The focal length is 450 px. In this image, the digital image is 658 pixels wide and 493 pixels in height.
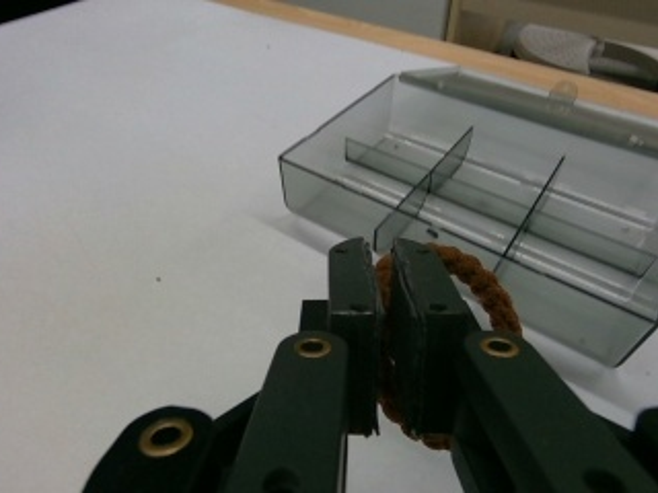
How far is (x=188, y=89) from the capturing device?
38.3cm

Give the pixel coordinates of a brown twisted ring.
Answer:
[473, 278]

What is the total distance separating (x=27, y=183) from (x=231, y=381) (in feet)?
0.693

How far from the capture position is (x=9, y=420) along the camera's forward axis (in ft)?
0.599

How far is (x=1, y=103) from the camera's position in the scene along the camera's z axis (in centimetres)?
37.2

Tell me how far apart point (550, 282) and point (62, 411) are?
8.04 inches

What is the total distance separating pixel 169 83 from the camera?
0.392 m

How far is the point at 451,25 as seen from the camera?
1.348 metres

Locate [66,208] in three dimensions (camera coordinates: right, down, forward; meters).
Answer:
(-0.161, -0.023, 0.276)

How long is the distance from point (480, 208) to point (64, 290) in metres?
0.225

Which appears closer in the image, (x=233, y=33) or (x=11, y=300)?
(x=11, y=300)

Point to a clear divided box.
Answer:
(562,288)

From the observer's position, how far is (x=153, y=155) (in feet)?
1.033

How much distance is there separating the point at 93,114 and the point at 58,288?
18.5 centimetres

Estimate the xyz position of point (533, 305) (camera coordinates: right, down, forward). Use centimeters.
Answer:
(8.8, 2.5, 18.9)

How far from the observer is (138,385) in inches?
7.55

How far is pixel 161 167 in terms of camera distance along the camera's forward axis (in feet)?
0.998

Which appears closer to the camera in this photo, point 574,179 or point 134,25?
point 574,179

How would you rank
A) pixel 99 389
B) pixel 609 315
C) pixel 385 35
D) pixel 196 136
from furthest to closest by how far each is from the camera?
1. pixel 385 35
2. pixel 196 136
3. pixel 99 389
4. pixel 609 315
